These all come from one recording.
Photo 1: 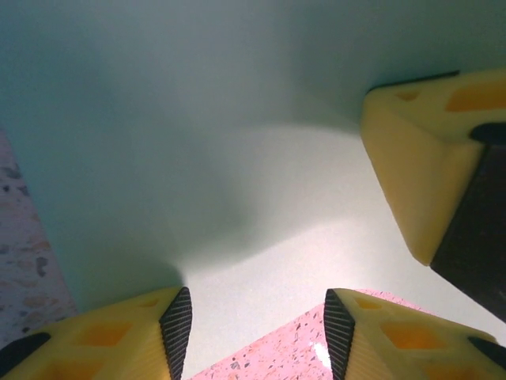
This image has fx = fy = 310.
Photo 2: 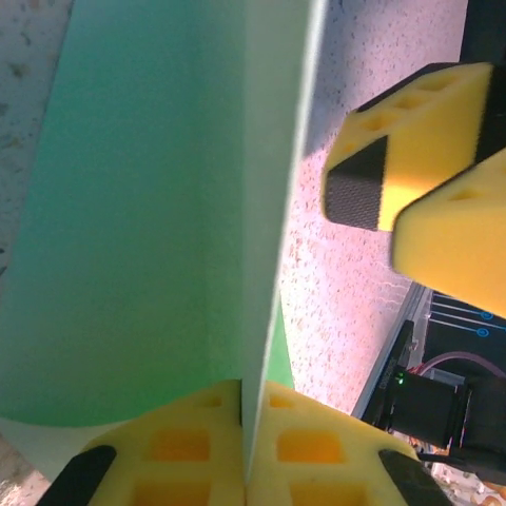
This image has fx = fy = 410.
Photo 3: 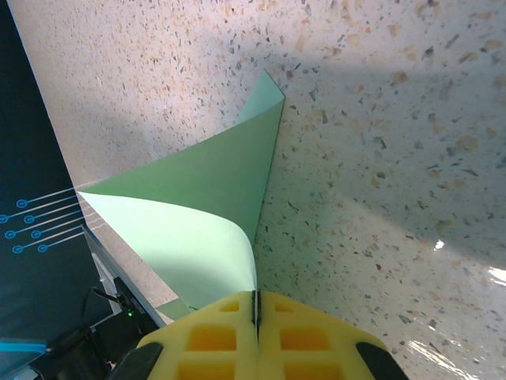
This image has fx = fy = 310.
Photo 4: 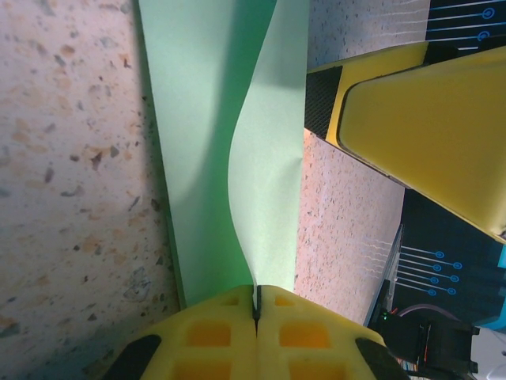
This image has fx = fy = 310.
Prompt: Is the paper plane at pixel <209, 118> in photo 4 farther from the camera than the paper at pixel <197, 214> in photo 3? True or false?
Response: false

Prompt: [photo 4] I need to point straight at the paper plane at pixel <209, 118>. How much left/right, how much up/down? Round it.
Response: 1cm to the left, 5cm up

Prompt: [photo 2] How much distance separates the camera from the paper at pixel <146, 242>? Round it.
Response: 9cm

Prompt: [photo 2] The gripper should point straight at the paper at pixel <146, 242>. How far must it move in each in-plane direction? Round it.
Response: 2cm to the left, 3cm up

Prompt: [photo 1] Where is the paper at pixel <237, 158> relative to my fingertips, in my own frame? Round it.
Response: 1cm to the left, 4cm up, 1cm forward

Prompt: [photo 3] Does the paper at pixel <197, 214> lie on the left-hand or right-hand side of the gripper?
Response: left

